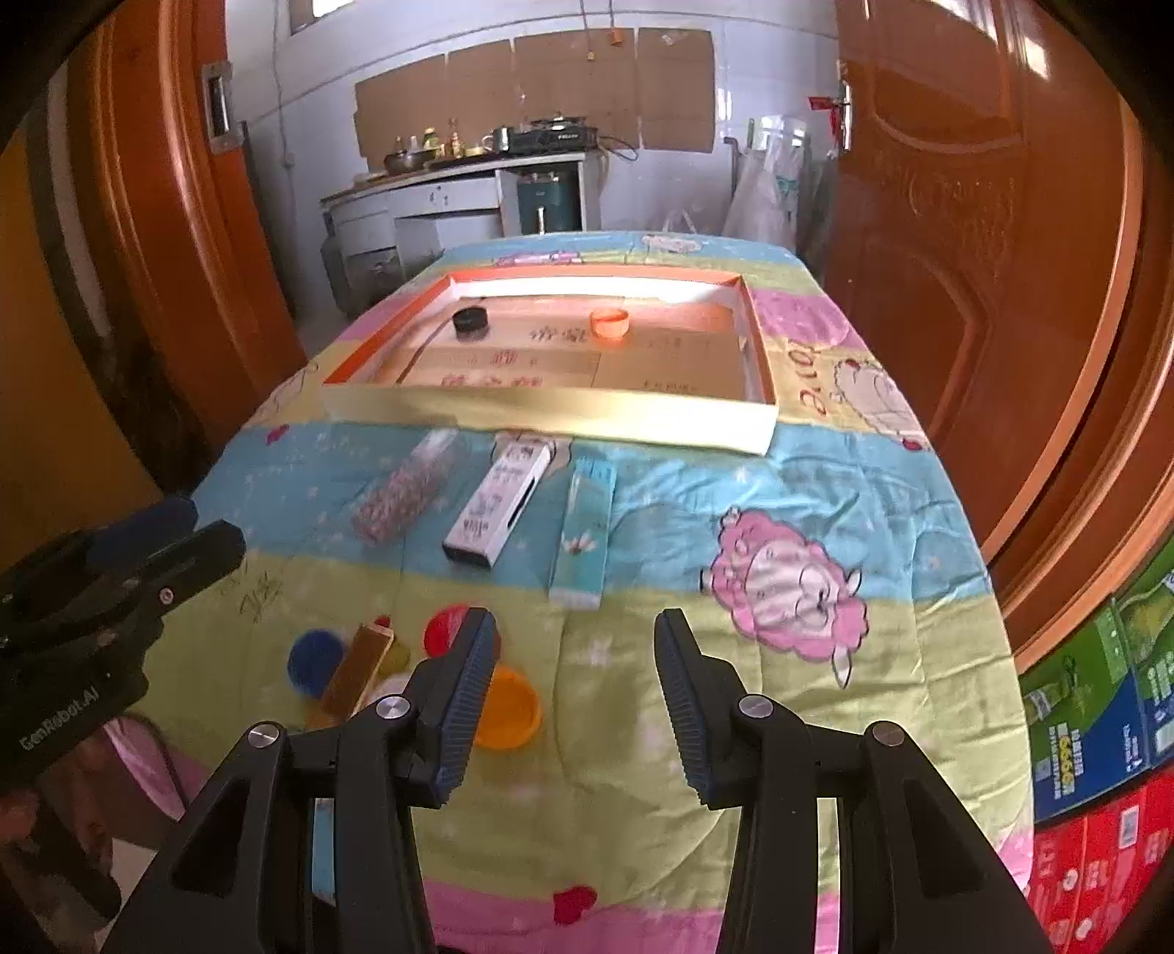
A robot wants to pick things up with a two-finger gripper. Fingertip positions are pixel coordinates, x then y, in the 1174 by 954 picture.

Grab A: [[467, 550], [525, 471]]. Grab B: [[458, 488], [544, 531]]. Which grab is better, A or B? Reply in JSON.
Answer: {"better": "B", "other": "too_narrow"}

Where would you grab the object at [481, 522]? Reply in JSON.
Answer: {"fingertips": [[468, 485], [550, 503]]}

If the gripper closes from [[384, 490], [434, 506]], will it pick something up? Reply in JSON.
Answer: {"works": true}

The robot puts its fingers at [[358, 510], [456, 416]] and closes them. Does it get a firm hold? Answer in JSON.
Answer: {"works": false, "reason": "slips"}

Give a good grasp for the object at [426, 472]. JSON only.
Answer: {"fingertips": [[369, 551], [471, 442]]}

